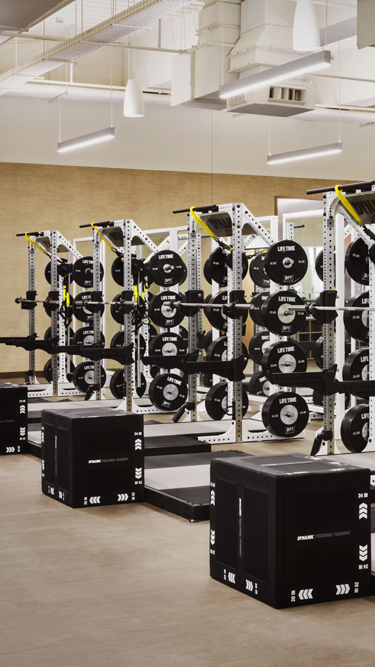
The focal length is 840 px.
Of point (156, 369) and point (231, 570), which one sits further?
point (156, 369)

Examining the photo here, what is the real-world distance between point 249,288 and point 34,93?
4740mm

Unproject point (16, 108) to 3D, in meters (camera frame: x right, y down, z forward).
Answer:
(-2.71, -3.57, 13.31)

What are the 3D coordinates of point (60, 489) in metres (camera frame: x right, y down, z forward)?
(-0.85, 1.05, 5.66)

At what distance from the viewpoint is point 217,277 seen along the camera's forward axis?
820 centimetres

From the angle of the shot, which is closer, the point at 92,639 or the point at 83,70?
the point at 92,639

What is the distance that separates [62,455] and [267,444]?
2845 millimetres

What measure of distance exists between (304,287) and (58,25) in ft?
16.6

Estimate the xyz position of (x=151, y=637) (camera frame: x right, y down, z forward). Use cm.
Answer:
(-15, 123, 339)

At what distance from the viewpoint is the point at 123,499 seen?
18.4 feet

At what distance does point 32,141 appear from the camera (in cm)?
1350

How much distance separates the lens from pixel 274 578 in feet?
11.9

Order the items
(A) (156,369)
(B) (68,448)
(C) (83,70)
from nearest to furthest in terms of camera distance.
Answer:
(B) (68,448), (A) (156,369), (C) (83,70)

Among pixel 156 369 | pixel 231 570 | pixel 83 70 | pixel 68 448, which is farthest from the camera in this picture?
pixel 83 70

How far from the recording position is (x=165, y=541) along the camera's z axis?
477cm

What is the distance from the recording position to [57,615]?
11.9ft

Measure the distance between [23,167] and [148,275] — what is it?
540 centimetres

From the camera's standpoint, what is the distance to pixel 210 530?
13.4ft

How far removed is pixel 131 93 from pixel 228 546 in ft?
26.8

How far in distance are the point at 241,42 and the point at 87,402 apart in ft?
15.1

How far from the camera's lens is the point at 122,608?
3725mm

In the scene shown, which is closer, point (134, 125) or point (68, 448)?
point (68, 448)

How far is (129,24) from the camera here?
328 inches
